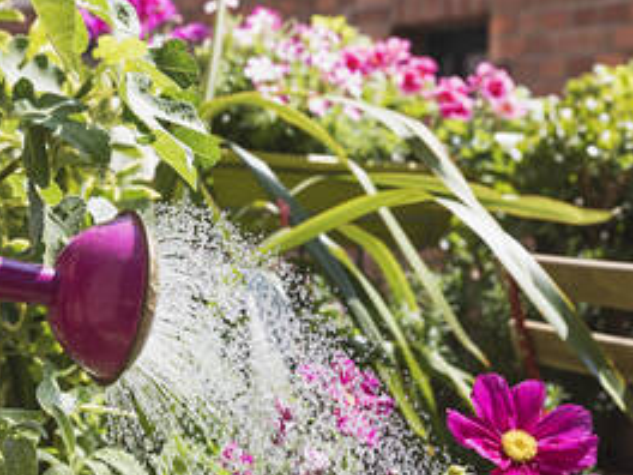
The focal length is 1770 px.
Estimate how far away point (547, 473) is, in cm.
172.7
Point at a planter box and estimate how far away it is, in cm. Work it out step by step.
Pixel: (324, 193)
Edge pixels: (212, 169), (449, 219)
Apparent size = sqrt((449 - 212)^2 + (219 - 169)^2) = 242 px
Actual size: about 41.1 cm
Distance from the camera = focal length * actual size / apparent size = 1770 * 41.1 / 242 = 300.6 cm
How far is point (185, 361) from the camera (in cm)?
188.4
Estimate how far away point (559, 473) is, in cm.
172.5
